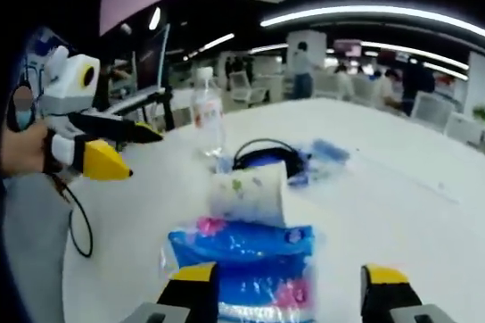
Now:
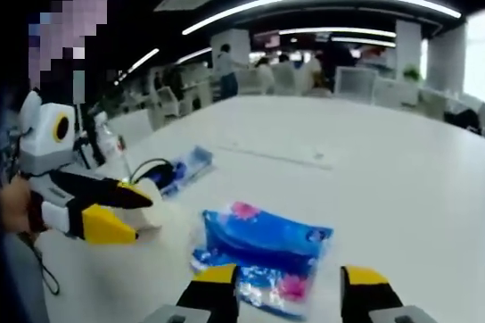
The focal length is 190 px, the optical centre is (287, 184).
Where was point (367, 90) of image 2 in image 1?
[442, 122]
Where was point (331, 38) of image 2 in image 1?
[410, 60]
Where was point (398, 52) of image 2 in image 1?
[468, 86]
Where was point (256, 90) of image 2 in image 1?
[332, 95]
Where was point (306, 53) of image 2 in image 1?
[382, 70]
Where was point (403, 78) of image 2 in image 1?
[472, 116]
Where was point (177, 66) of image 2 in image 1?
[250, 55]
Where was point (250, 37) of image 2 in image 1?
[327, 41]
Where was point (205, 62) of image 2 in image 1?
[279, 58]
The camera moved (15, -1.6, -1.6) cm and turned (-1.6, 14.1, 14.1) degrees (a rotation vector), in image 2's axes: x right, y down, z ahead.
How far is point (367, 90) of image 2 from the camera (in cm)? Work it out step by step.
Same point in image 1: (442, 122)
Lens distortion: too large to triangulate
Depth by eye ~ 171.7 cm
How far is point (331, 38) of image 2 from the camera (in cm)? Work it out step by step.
Same point in image 1: (410, 60)
Lens distortion: too large to triangulate
Depth by eye ~ 244.1 cm
